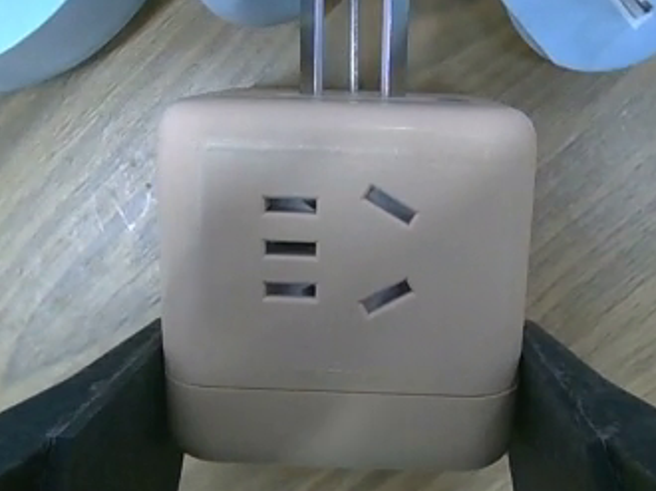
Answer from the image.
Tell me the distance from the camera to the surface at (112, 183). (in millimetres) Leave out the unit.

174

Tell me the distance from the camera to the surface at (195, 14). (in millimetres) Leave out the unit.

165

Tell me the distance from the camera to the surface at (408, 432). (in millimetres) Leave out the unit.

119

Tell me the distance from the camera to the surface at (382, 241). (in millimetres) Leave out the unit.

112

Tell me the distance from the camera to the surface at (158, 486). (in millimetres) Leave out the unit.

127

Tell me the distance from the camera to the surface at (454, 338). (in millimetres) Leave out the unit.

115

